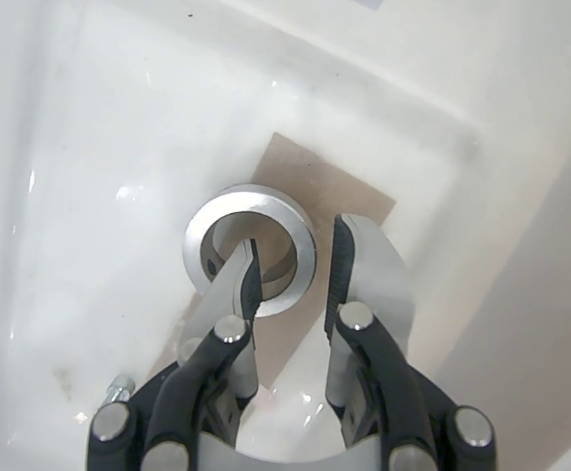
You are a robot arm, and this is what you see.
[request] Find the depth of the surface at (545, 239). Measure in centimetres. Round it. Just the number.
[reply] 15
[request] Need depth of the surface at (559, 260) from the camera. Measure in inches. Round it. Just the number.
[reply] 6
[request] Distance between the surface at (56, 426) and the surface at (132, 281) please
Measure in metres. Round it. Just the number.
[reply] 0.12
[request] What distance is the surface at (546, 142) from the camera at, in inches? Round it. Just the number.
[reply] 5
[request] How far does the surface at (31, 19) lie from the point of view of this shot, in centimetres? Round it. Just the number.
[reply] 12
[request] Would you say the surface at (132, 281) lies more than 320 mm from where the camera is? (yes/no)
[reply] No
